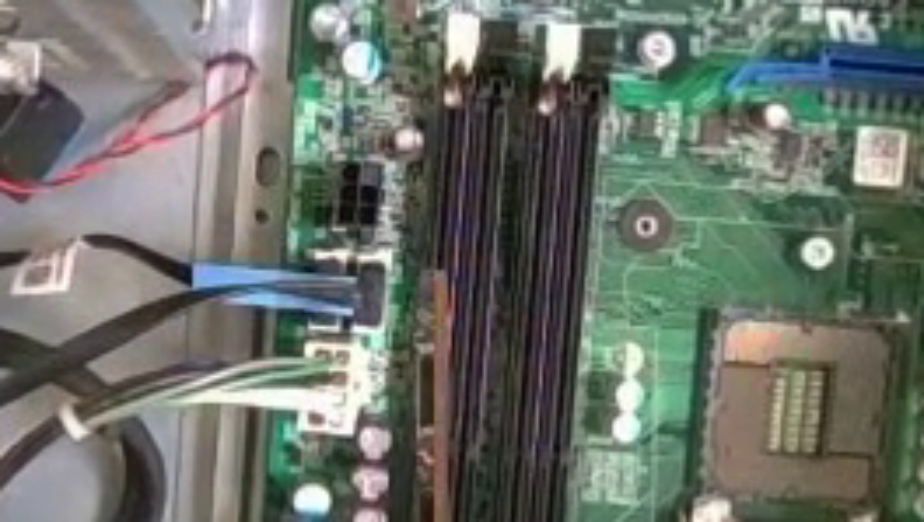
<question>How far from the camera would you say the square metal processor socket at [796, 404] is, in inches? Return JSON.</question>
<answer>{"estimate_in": 12.3}</answer>
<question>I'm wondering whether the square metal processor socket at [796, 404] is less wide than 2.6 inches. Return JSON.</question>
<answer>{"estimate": true}</answer>
